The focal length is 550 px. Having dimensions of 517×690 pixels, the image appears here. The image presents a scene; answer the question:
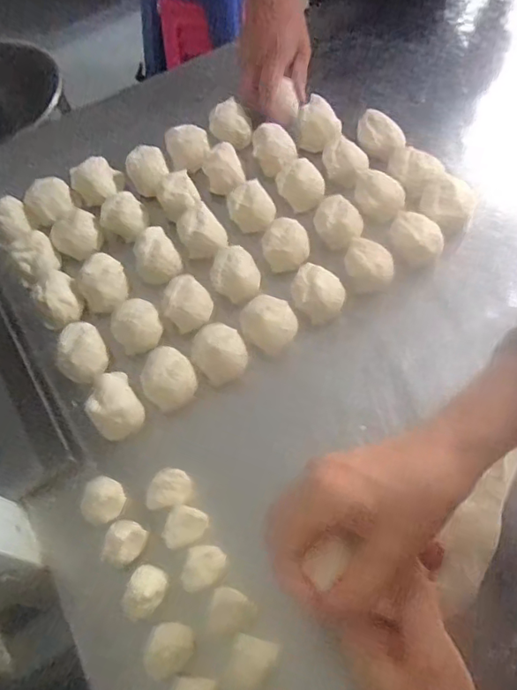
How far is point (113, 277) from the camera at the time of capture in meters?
0.54

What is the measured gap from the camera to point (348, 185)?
1.946ft

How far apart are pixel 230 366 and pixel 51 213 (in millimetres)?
273

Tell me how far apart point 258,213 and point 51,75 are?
103.7 centimetres

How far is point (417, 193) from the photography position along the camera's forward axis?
0.56 m

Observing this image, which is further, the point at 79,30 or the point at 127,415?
the point at 79,30

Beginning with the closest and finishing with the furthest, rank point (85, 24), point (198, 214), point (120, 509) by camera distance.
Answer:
point (120, 509)
point (198, 214)
point (85, 24)

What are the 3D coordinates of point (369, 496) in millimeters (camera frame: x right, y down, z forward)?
(59, 81, 292)

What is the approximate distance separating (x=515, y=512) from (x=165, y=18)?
160.3 cm

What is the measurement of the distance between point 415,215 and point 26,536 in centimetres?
44.8

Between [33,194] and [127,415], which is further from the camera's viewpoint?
[33,194]

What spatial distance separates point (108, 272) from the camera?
1.772 ft

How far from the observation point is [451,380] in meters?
0.49

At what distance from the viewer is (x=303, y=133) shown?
2.039 ft

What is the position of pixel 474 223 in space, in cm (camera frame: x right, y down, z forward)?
(22.0, -12.4, 55.9)

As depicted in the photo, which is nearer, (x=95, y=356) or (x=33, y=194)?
(x=95, y=356)

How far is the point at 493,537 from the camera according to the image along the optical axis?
377 millimetres

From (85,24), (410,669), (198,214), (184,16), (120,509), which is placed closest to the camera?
(410,669)

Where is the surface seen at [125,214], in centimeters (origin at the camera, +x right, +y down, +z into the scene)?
(-13.7, -13.5, 56.6)

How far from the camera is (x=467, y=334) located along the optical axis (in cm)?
50.8

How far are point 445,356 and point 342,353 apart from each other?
0.307 ft

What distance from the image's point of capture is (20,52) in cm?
126.7

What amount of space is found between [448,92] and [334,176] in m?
0.22
